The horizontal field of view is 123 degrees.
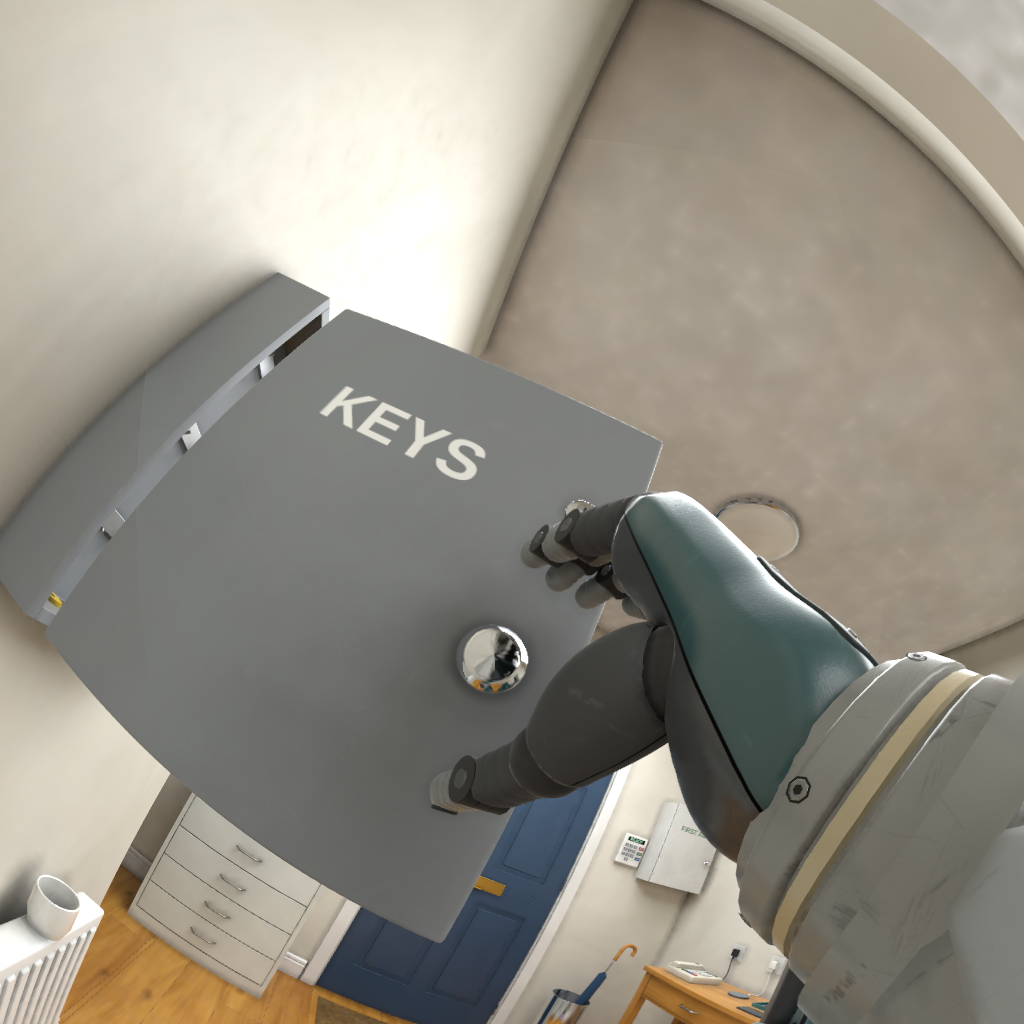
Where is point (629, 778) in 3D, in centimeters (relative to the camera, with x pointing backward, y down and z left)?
(-222.1, 141.7, -62.5)

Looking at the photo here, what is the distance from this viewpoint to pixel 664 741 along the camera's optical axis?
0.092m

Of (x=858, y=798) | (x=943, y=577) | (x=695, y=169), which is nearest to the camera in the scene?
(x=858, y=798)

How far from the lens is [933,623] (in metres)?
1.372

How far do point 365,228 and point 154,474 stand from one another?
13.92 inches

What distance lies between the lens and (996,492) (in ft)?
2.937

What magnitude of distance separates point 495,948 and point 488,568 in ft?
8.072

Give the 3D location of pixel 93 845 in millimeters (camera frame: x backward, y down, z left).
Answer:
(-435, 559, 701)

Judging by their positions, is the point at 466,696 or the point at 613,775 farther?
the point at 613,775

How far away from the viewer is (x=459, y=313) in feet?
3.284

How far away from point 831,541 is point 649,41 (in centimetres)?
154.0

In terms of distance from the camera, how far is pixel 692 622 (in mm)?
87

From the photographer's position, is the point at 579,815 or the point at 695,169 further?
the point at 579,815

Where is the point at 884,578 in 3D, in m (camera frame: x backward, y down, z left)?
(-1.364, 0.243, -1.358)

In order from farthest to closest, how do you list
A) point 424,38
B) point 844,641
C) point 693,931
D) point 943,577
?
1. point 693,931
2. point 943,577
3. point 424,38
4. point 844,641

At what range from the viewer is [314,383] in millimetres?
330

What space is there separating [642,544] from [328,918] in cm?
243.8

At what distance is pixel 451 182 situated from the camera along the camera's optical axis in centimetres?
56.9

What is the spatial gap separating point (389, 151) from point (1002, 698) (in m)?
0.584

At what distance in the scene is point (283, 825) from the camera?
179mm

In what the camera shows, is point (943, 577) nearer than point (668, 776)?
Yes

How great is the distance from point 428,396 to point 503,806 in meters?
0.280

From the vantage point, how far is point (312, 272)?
435 millimetres
